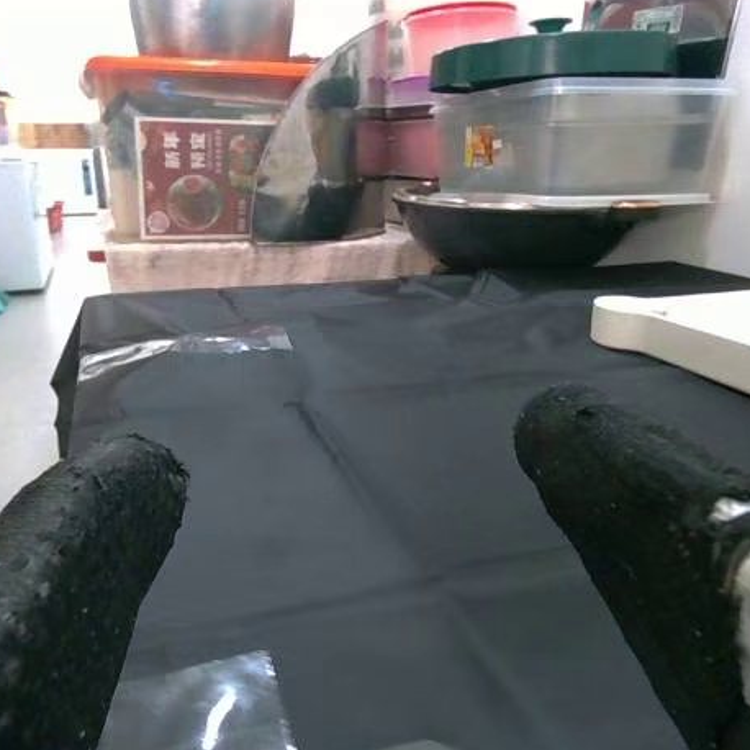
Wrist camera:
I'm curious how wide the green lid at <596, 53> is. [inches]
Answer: roughly 2.0 inches
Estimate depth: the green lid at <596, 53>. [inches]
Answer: The depth is 30.7 inches.
